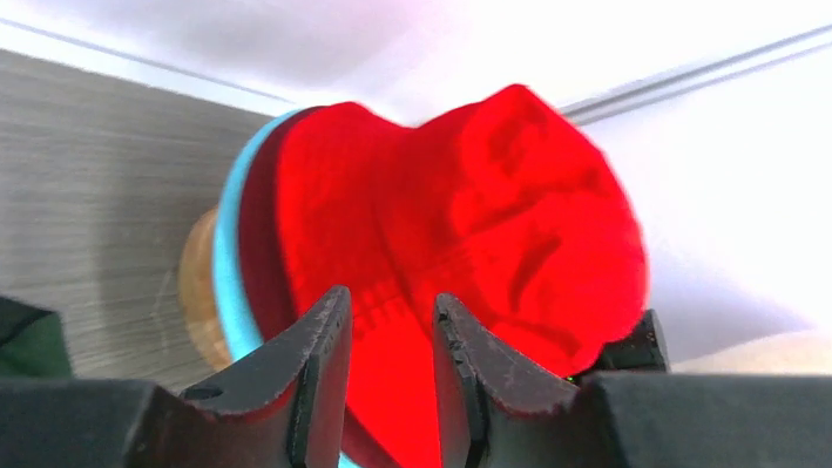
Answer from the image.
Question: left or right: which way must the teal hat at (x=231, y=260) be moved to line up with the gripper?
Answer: right

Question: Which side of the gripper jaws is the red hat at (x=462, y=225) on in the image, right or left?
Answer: right

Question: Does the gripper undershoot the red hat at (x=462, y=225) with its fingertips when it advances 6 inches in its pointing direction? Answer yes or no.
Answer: no

